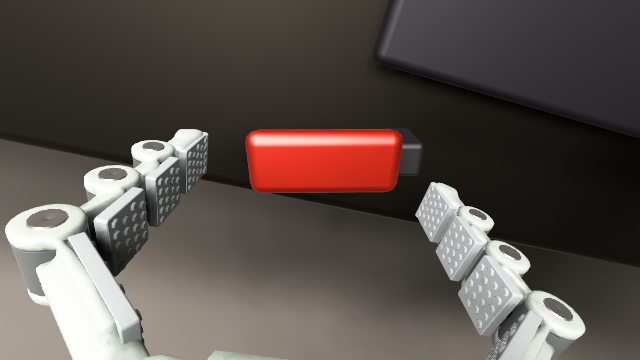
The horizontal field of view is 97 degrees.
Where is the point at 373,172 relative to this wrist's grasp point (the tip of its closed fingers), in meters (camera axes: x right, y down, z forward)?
(0.028, -0.002, -0.001)

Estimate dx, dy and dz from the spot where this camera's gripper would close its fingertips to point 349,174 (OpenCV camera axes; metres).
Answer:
(0.016, -0.001, -0.001)

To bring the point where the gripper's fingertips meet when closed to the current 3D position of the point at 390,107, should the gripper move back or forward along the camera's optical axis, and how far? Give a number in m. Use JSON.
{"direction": "forward", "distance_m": 0.046}

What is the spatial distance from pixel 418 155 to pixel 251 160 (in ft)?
0.29

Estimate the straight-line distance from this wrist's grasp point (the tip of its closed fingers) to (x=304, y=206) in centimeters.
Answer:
54.9

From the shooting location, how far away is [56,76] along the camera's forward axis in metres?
0.18

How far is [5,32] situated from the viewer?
0.547 ft

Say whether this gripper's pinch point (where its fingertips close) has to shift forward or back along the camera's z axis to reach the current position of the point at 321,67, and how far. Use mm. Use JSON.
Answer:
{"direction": "forward", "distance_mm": 32}

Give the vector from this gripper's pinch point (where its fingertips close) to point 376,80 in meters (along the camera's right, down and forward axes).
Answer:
(0.037, -0.064, 0.037)

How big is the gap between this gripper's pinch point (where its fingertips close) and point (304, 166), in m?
0.01

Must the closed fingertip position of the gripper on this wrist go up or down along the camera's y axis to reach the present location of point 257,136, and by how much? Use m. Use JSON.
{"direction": "up", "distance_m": 0.020}

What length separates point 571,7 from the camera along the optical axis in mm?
154

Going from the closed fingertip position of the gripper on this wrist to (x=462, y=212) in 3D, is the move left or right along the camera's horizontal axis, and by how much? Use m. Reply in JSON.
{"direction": "right", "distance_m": 0.064}

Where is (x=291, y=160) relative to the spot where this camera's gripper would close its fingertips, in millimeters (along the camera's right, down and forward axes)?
(-14, -8, -6)

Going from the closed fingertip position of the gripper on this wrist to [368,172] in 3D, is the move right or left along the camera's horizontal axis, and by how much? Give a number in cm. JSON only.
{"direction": "right", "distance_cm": 2.6}

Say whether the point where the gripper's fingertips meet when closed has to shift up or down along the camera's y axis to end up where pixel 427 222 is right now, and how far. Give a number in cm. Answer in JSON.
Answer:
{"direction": "down", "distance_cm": 2.4}

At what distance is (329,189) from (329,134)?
30 millimetres

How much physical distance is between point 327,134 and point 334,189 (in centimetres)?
3.1

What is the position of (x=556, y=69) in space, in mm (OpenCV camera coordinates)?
(142, -66, 169)

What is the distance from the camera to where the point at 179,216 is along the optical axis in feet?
1.80
